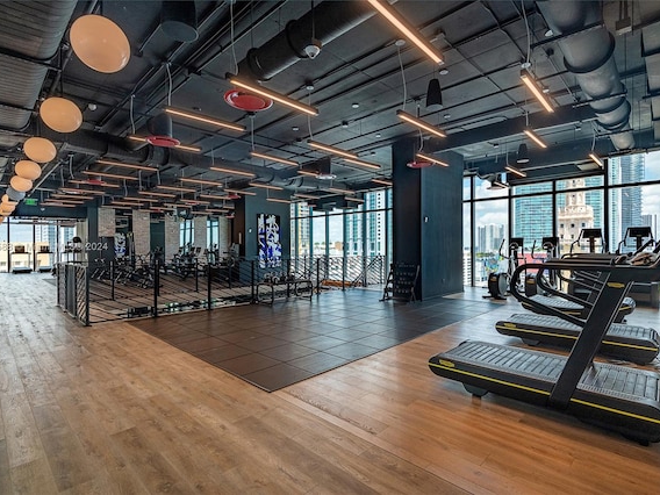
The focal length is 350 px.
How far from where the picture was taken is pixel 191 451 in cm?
243

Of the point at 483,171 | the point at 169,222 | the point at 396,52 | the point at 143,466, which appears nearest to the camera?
the point at 143,466

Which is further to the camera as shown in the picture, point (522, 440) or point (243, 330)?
point (243, 330)

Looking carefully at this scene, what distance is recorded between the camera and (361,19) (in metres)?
3.36

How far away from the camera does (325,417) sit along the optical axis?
9.49ft

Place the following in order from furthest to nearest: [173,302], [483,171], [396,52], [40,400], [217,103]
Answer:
[483,171], [173,302], [217,103], [396,52], [40,400]

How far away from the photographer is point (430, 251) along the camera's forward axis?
9452 millimetres

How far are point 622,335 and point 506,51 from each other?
4.21m

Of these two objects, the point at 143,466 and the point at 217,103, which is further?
the point at 217,103

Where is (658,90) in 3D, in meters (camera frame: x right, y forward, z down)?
(4.77, 5.13, -2.29)

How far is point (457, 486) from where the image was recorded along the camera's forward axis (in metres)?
2.06

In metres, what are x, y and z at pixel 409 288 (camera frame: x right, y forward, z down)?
(2.03, 9.02, 1.05)

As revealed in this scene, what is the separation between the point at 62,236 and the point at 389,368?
25.0 m

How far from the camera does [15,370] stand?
406cm

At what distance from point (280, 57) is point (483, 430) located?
4.20m

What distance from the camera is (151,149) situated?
848 centimetres

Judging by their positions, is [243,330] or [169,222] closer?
[243,330]

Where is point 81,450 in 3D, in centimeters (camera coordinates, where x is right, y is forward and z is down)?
(-171, 244, 139)

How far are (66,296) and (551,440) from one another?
29.0 feet

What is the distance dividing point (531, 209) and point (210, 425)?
11432mm

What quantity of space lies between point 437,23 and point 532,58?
194 cm

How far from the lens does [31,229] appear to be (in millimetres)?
20968

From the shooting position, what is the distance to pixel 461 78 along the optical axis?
6.15m
